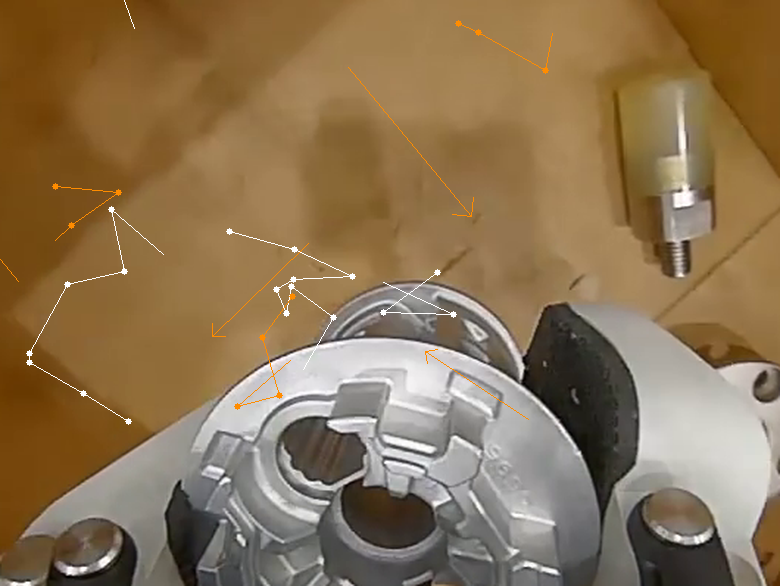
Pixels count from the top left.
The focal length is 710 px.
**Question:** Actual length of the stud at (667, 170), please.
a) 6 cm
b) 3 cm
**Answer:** a)

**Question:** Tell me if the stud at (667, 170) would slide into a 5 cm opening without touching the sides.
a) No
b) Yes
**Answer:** b)

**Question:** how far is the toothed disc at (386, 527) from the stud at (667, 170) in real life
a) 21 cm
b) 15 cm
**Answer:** b)

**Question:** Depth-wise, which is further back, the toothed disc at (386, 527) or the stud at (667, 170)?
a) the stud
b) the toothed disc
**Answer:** a)

